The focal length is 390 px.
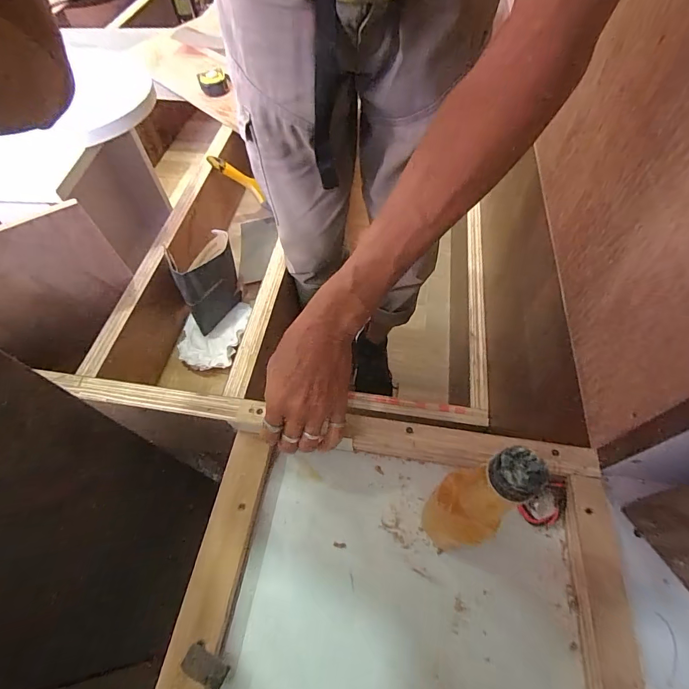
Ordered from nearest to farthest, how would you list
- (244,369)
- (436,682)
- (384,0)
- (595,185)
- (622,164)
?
1. (436,682)
2. (384,0)
3. (622,164)
4. (595,185)
5. (244,369)

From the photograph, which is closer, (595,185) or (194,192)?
(595,185)

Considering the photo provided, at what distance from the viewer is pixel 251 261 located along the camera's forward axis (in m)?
1.008

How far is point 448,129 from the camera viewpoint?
11.33 inches

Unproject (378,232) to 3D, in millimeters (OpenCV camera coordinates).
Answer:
(29, -93, 324)

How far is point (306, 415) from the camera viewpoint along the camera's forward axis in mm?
358

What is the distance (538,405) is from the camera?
0.574 m

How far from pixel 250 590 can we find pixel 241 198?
96.6 centimetres

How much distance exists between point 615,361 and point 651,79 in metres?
0.291

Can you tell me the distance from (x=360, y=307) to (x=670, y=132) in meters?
0.329

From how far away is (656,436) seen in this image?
0.322 meters

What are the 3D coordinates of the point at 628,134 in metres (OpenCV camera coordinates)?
(0.311, -0.229, 0.424)

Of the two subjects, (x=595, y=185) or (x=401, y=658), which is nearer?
(x=401, y=658)

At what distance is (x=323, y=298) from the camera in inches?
13.65

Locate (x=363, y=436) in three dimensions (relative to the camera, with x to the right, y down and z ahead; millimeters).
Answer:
(20, 98, 406)

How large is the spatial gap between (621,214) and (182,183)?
1167 mm

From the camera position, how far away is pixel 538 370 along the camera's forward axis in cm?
59.4

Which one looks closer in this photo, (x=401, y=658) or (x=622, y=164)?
(x=401, y=658)

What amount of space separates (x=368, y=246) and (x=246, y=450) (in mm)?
249

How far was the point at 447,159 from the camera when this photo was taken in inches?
11.42

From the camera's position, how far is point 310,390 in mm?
351

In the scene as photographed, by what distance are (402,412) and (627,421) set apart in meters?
0.465

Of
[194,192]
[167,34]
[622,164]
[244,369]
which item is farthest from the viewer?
[167,34]
